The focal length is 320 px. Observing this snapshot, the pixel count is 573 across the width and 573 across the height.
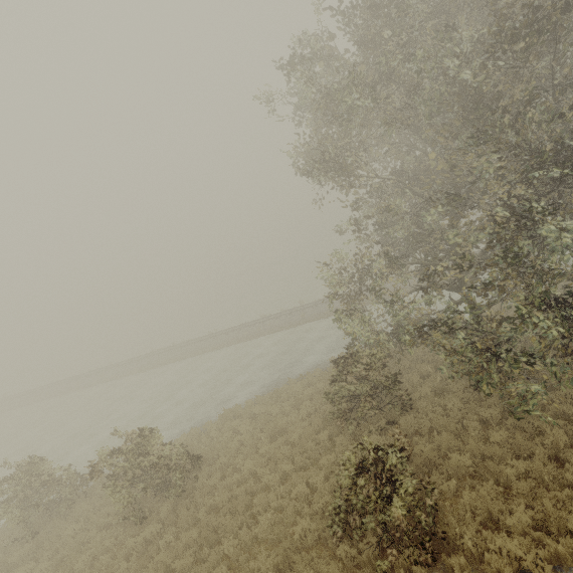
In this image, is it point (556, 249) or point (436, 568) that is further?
point (556, 249)

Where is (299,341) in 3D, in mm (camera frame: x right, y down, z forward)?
(1007, 4651, 26946)

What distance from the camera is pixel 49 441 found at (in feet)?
77.8

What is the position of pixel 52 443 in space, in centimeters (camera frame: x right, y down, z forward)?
(-1729, 1166, 2308)

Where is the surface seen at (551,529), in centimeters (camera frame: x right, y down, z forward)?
(553, 510, 683)

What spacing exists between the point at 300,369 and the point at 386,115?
15249 mm

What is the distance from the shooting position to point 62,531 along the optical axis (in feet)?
39.4

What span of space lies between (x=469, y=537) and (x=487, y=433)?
13.0 ft

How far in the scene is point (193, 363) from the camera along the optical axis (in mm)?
31627

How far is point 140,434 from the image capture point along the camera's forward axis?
11.4 m

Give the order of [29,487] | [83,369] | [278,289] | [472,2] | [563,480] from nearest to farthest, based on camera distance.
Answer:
[563,480] → [472,2] → [29,487] → [83,369] → [278,289]

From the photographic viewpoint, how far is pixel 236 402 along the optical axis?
63.0 ft

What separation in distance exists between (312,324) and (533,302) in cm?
2299

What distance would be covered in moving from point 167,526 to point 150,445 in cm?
269

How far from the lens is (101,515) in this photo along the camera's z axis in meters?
12.2

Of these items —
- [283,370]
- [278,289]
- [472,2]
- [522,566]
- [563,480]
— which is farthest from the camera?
[278,289]

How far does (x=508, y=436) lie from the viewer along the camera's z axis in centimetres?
988

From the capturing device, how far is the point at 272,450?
12.7 metres

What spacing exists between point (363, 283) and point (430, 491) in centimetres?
837

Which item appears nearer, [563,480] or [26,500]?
[563,480]

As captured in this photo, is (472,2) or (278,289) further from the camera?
(278,289)

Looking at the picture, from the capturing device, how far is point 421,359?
54.6 ft

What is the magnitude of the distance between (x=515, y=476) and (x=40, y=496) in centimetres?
1687
